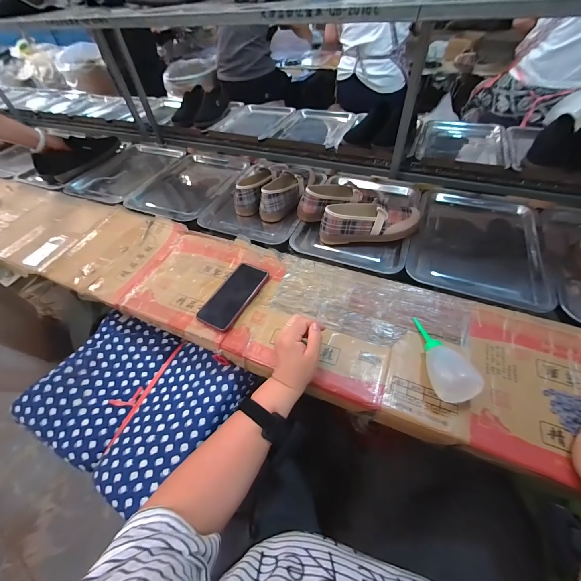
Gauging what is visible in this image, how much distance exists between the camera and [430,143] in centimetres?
105.7

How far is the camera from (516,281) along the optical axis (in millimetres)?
579

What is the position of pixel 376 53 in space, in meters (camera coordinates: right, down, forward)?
(0.461, -1.262, 1.427)

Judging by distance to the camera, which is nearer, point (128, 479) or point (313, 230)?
point (128, 479)

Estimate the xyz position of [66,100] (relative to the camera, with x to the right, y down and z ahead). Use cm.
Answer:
(-160.0, -135.7, 191.3)

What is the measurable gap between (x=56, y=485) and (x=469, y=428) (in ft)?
4.28

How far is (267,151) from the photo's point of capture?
1.07 metres

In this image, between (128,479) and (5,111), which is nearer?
(128,479)

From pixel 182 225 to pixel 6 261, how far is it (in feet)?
1.58

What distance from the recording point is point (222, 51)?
1.67 meters

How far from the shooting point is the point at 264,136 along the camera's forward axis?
1081 millimetres

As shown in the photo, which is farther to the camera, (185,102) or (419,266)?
(185,102)

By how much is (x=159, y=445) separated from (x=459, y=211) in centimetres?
88.1

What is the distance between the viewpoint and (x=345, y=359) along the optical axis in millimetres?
468

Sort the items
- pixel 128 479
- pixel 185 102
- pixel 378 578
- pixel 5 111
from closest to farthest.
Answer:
pixel 378 578, pixel 128 479, pixel 185 102, pixel 5 111

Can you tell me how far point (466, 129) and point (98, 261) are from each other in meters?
1.42

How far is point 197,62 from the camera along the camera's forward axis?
2092 millimetres

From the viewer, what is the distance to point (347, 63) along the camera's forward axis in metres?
1.53

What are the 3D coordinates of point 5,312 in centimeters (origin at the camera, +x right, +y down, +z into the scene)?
(-102.6, 8.0, 96.3)

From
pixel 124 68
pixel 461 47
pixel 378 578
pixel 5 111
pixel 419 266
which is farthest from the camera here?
pixel 461 47

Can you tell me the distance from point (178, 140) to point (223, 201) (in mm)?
590

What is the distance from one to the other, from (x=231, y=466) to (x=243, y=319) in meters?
0.25

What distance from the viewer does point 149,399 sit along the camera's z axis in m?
0.54
